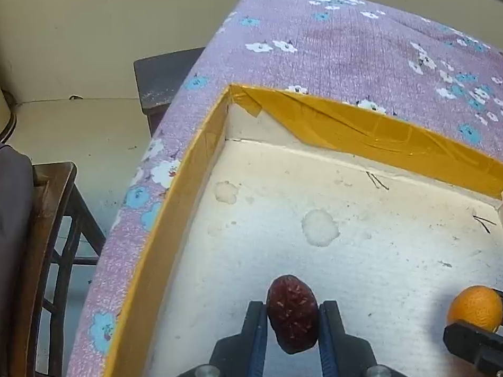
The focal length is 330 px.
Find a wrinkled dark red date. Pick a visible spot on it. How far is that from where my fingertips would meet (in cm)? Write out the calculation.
Where the fingertips would meet: pixel (289, 311), depth ≈ 13.1 cm
Wrinkled dark red date: pixel (291, 313), depth ≈ 11.7 cm
Ahead = object depth − fingertip depth = 11.7 − 13.1 = -1.4 cm
Right of the fingertips ≈ 0.1 cm
Down from the fingertips ≈ -0.3 cm
Total distance = √(ahead² + right² + down²) = √((-1.4)² + 0.1² + (-0.3)²) = 1.4 cm
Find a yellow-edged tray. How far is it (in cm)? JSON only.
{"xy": [380, 136], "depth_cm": 20.1}
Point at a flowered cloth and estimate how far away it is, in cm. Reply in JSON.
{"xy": [402, 41], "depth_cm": 34.9}
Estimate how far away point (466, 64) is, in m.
0.394
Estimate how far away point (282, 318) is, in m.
0.117
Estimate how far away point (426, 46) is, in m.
0.380
